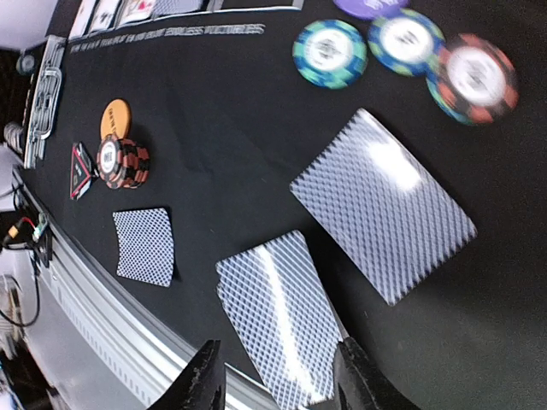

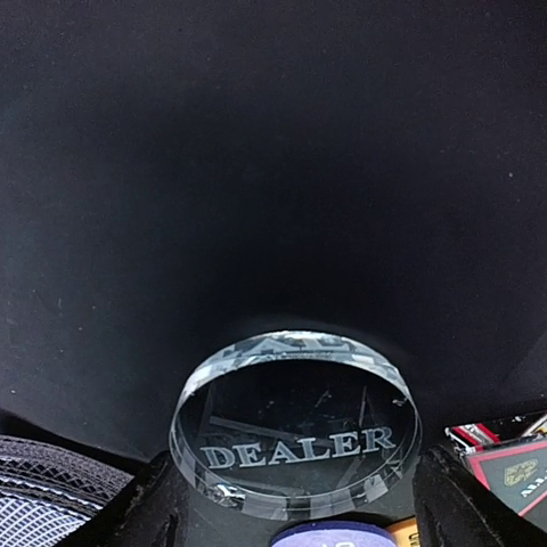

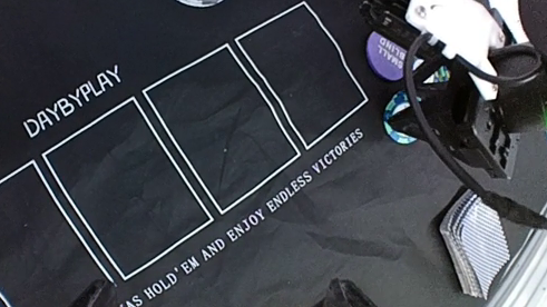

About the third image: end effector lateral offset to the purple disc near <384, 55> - 135 millimeters to the right
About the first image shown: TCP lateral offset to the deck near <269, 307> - 4 millimeters to the left
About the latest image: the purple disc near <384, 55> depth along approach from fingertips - 227 millimeters
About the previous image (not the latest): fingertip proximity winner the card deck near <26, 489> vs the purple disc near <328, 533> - the purple disc
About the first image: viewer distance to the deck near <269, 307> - 158 millimeters
